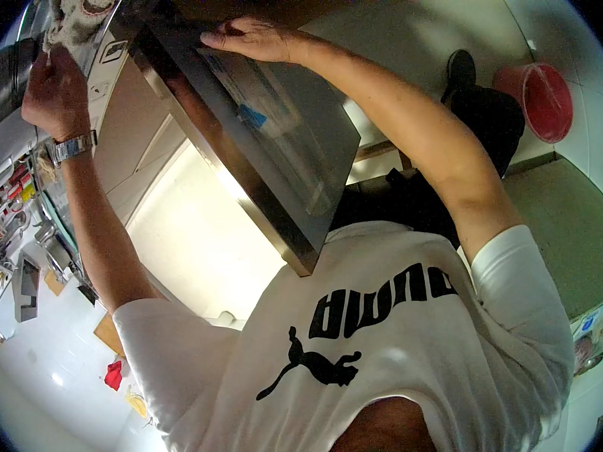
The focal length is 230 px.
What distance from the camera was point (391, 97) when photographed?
0.194 meters

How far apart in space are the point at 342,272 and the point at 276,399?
186 millimetres

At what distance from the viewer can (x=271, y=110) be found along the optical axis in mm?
303

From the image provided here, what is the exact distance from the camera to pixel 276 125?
303 mm

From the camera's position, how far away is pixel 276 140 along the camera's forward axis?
301 mm

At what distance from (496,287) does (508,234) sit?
0.046 m

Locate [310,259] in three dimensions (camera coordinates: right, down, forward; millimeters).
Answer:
(12, 44, 308)

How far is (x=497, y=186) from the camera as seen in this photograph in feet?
0.532

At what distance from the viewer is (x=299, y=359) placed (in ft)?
0.685

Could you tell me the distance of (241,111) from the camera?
27.1 cm

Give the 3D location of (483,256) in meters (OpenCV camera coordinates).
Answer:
(0.158, 0.025, 0.155)

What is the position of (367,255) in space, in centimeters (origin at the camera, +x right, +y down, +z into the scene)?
(9.6, 4.2, 32.6)

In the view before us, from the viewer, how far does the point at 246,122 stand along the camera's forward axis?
0.898 feet

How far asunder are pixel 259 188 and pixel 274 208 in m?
0.031

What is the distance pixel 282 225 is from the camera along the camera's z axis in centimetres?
28.3
